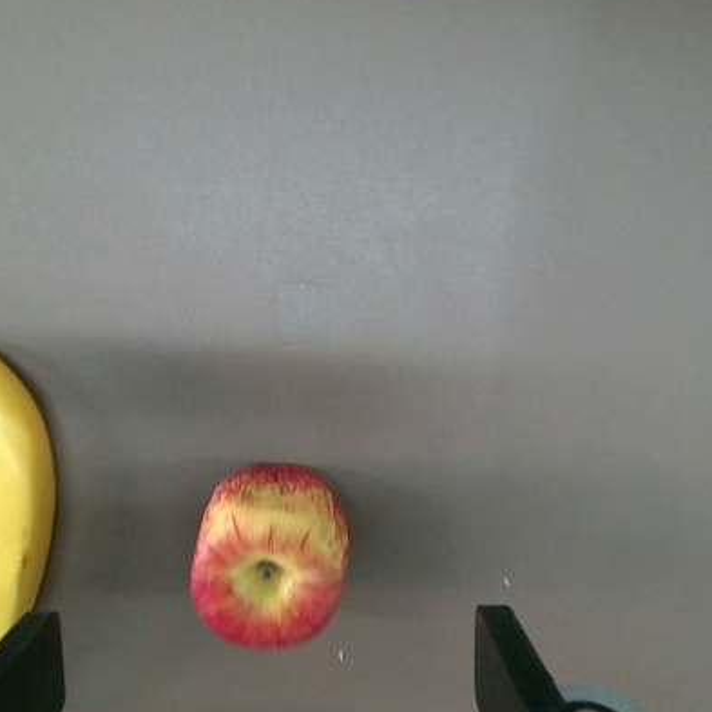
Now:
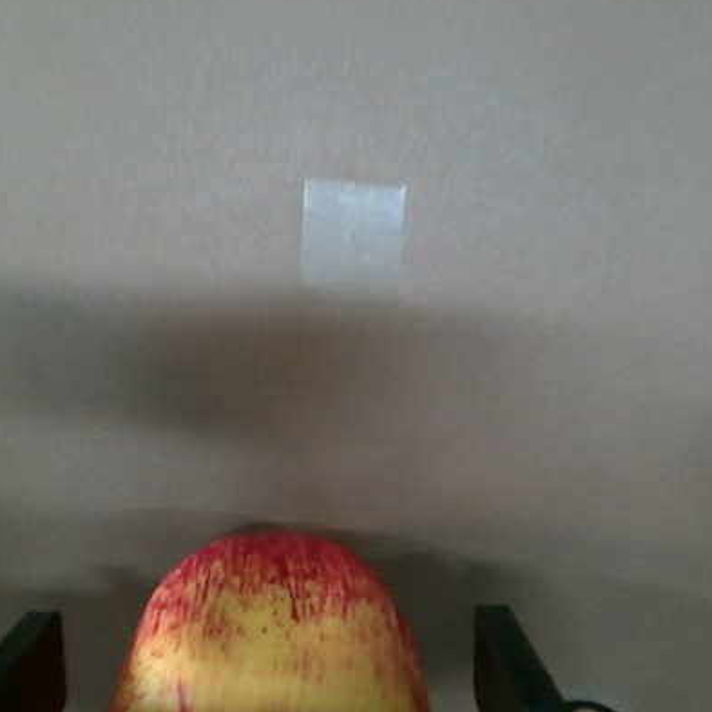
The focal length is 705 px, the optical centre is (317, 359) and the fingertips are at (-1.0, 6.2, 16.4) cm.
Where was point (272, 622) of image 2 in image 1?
[272, 495]
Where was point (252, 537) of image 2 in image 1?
[260, 466]
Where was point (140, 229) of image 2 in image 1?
[195, 312]
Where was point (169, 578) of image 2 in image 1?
[221, 483]
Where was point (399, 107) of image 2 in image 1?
[325, 247]
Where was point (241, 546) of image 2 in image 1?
[255, 469]
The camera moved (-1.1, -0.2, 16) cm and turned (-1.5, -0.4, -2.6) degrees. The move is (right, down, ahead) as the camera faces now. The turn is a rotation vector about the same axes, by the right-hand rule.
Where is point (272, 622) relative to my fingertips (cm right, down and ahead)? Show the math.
Same point in image 1: (272, 495)
Lens distortion: small
Without the rotation = (272, 495) rotated by (1.5, 0.4, 2.6) degrees = (271, 474)
Disparity in y = 474 - 622 = -148 px
Pixels from centre = 474 - 359 = 115 px
Depth = (focal length * move down - pixels from centre * move ahead) / disparity = (705 * (-0.2) - 115 * 16) / (-148) = (-141 - 1840) / (-148) = -1981 / (-148) = 13.4 cm
Right of the camera = (x - centre x) * depth / focal length = (272 - 317) * 13.4 / 705 = -0.9 cm
Down from the camera = (y - centre y) * depth / focal length = (622 - 359) * 13.4 / 705 = 5.0 cm
From the fingertips = (right, down, depth) - fingertips = (-0.9, 5.0, 13.4) - (-1.0, 6.2, 16.4) = (0.1, -1.2, -3.0) cm
Between the fingers? maybe
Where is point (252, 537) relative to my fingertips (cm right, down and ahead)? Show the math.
Same point in image 1: (260, 466)
Lens distortion: small
Without the rotation = (260, 466) rotated by (1.5, 0.4, 2.6) degrees = (261, 445)
Disparity in y = 445 - 537 = -92 px
Pixels from centre = 445 - 359 = 86 px
Depth = (focal length * move down - pixels from centre * move ahead) / disparity = (705 * (-0.2) - 86 * 16) / (-92) = (-141 - 1376) / (-92) = -1517 / (-92) = 16.5 cm
Right of the camera = (x - centre x) * depth / focal length = (252 - 317) * 16.5 / 705 = -1.5 cm
Down from the camera = (y - centre y) * depth / focal length = (537 - 359) * 16.5 / 705 = 4.2 cm
From the fingertips = (right, down, depth) - fingertips = (-1.5, 4.2, 16.5) - (-1.0, 6.2, 16.4) = (-0.5, -2.0, 0.1) cm
Between the fingers? no
